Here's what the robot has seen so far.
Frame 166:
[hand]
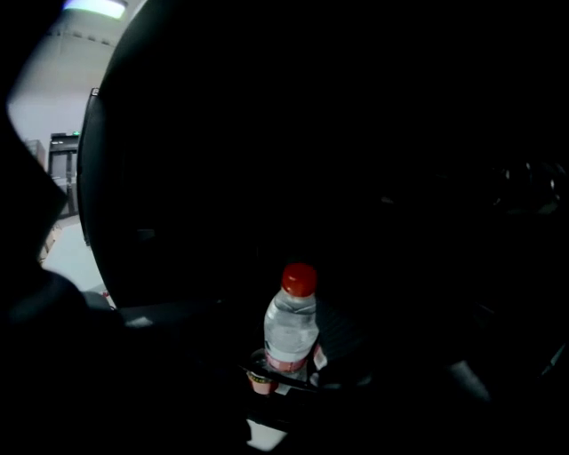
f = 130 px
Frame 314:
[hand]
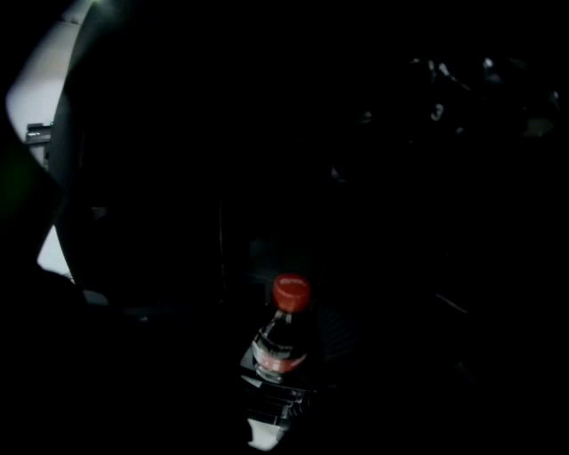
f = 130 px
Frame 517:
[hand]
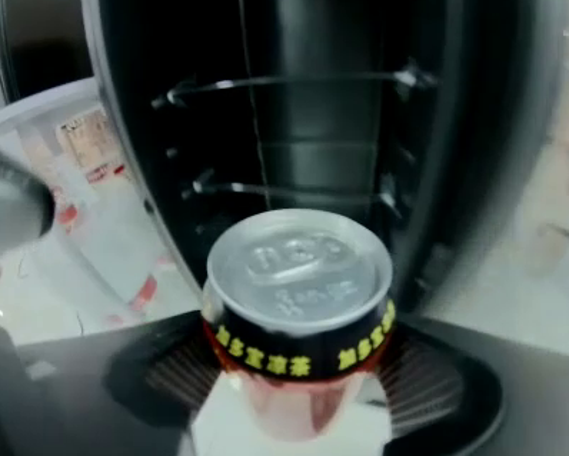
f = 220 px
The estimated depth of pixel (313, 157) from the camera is 47.9 centimetres.
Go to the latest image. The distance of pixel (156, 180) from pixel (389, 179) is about 30.8 centimetres.
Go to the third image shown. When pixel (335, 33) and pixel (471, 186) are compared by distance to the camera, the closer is pixel (471, 186).
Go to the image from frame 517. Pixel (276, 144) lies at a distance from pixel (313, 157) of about 9.4 centimetres.
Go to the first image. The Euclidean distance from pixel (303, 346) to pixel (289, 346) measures 1.4 centimetres.
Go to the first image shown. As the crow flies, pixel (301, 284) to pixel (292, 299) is 2.1 centimetres.
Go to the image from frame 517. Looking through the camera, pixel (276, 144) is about 48.8 centimetres away.
